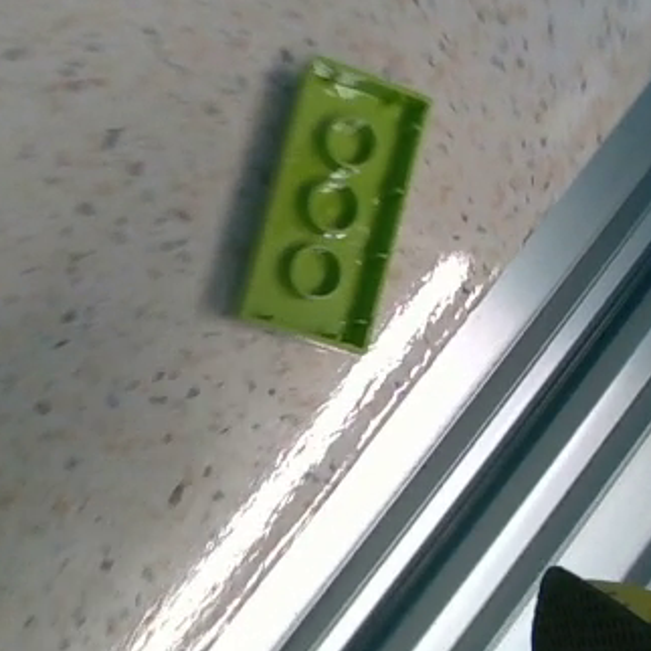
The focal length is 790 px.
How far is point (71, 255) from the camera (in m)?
0.182
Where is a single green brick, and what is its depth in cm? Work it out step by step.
Pixel: (330, 205)
Edges: (298, 334), (371, 78)
Span in the image = √((371 - 298)² + (334 - 78)²) = 266 px
Physical span ≈ 6.3 cm
Depth = focal length × physical span / span in the image = 790 × 6.3 / 266 = 18.7 cm
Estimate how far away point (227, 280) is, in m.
0.190
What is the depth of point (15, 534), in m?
0.180
